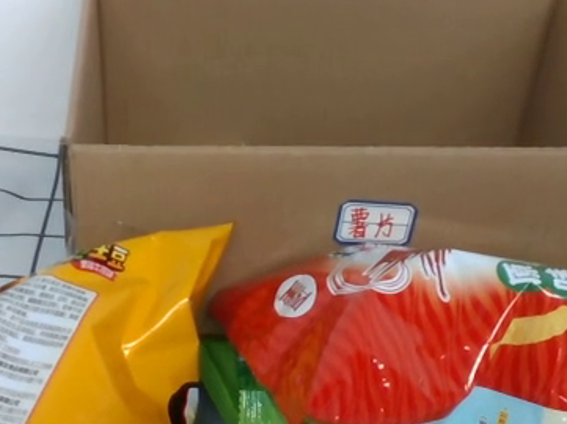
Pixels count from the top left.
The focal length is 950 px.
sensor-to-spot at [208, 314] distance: 18.4 inches
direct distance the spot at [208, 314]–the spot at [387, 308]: 5.8 inches
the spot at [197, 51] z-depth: 24.4 inches
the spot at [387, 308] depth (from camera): 13.4 inches
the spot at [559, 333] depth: 13.9 inches
